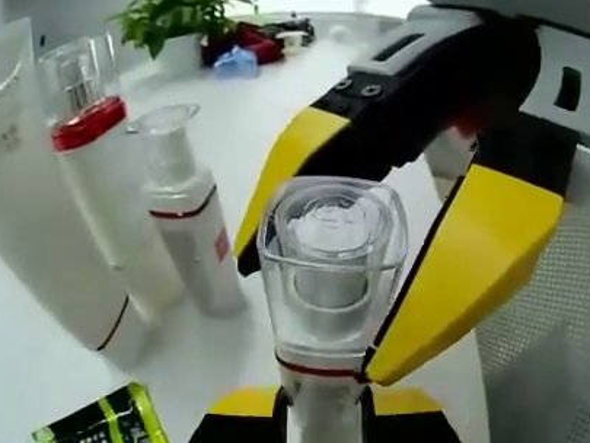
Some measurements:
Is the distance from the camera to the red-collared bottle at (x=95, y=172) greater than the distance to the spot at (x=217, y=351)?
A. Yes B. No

B. No

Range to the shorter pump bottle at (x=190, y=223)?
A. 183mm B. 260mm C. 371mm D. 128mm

D. 128mm

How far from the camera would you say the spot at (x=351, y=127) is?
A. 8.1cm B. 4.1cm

A. 8.1cm

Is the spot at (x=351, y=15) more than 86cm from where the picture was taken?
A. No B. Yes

B. Yes

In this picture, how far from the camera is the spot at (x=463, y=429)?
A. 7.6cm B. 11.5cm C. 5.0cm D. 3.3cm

B. 11.5cm

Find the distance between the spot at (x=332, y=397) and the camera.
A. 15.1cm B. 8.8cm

B. 8.8cm

